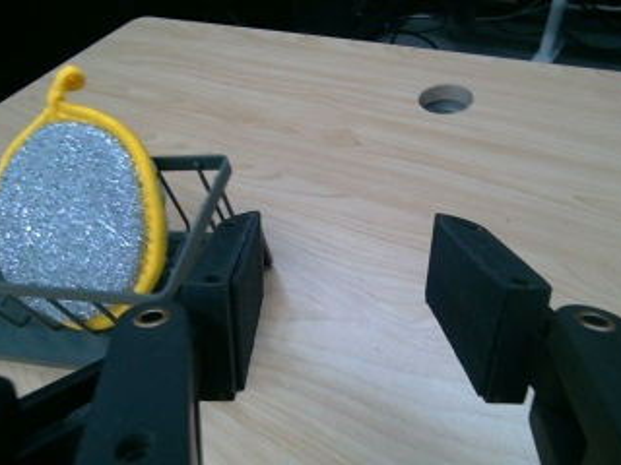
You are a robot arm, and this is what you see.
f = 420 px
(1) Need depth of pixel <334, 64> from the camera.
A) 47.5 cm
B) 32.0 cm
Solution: A
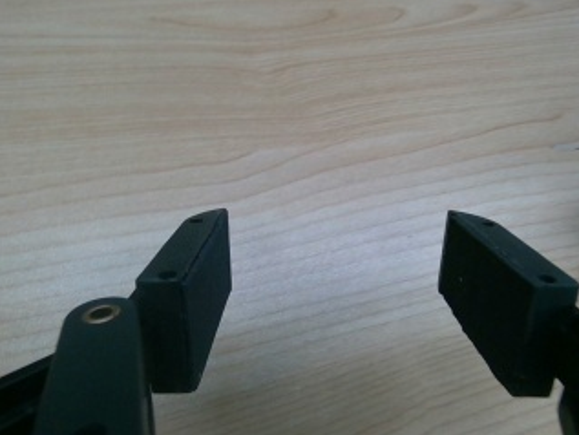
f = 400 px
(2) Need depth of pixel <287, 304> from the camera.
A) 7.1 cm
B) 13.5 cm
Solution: B
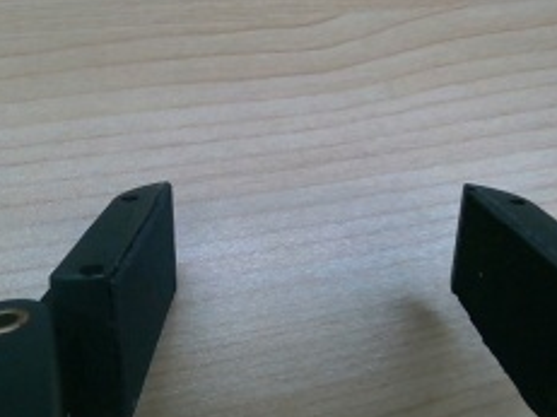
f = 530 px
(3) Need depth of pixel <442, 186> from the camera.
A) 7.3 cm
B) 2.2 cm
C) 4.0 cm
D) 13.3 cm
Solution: D
